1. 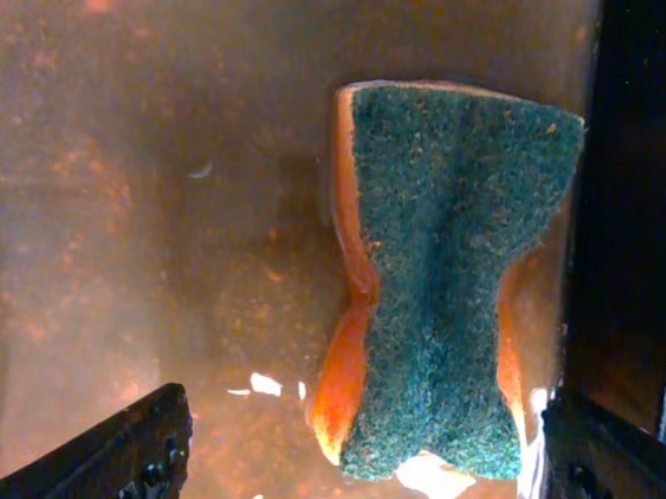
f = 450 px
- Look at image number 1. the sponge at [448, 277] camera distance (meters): 0.09
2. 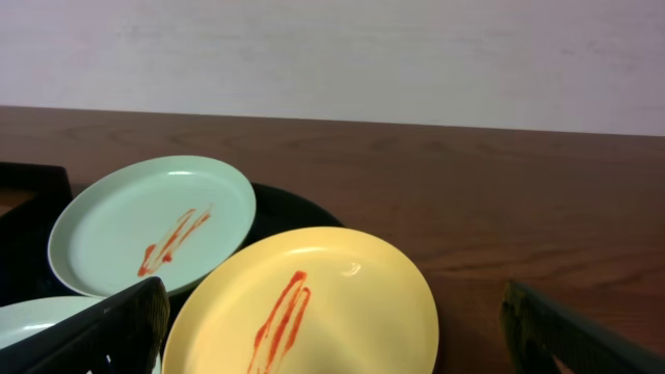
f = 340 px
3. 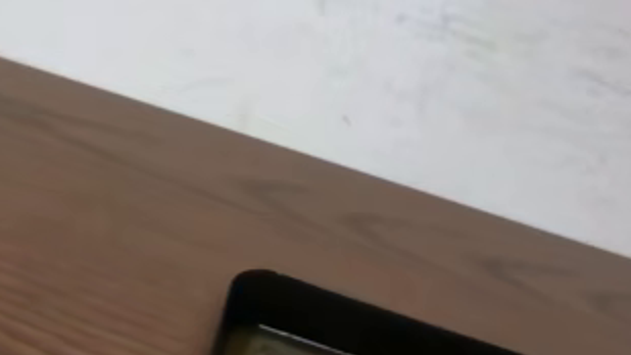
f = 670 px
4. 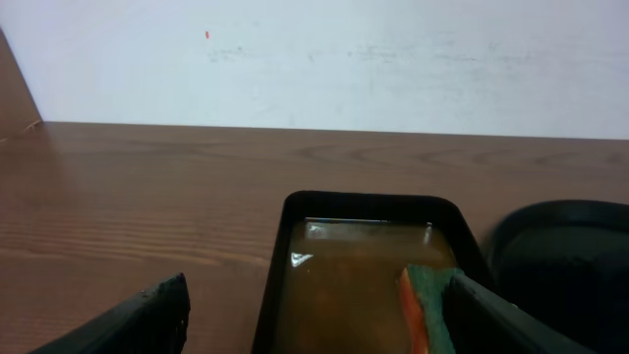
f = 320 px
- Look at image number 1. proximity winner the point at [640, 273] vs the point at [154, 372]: point at [640, 273]
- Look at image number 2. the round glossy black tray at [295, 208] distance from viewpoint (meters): 0.37
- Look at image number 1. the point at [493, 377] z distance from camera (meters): 0.09
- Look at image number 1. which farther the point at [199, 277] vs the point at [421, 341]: point at [199, 277]
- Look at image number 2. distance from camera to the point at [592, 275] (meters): 0.30
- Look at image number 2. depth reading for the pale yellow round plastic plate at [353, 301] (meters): 0.26
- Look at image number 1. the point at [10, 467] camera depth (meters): 0.13
